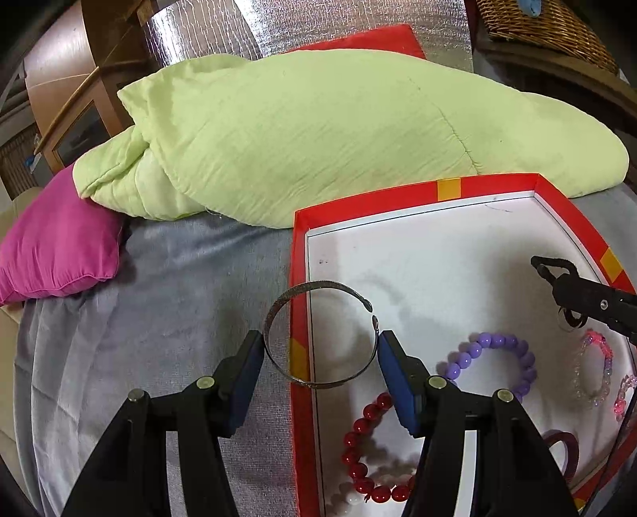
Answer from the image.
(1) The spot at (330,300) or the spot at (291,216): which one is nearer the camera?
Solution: Closer: the spot at (330,300)
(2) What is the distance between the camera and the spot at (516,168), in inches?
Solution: Its depth is about 6.9 inches.
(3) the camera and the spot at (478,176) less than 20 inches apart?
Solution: yes
